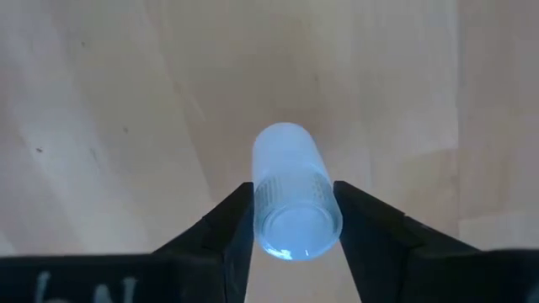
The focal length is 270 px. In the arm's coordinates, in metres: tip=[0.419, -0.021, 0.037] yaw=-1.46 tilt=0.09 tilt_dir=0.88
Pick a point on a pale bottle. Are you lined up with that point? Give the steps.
Pale bottle: pixel (290, 202)
Going straight down, the gripper lands at: (294, 195)
Gap right in the picture: about -0.002 m
Gap up in the picture: about 0.006 m (as if seen from straight overhead; perspective puts the point's pixel below the landing spot)
Picture right, in the arm's axes = (cos(yaw), sin(yaw)) = (cos(-1.46), sin(-1.46)) = (0.111, -0.994)
Picture up, in the arm's axes = (-sin(yaw), cos(yaw)) = (0.994, 0.111)
Move = gap right * picture right + gap up * picture up = -0.002 * (0.111, -0.994) + 0.006 * (0.994, 0.111) = (0.006, 0.003) m
Target = tip + move = (0.419, -0.021) + (0.006, 0.003) = (0.425, -0.018) m
Distance to move = sqrt(0.006^2 + 0.003^2) = 0.007 m
Lined up (within 0.02 m)? 0.007 < 0.02, so yes
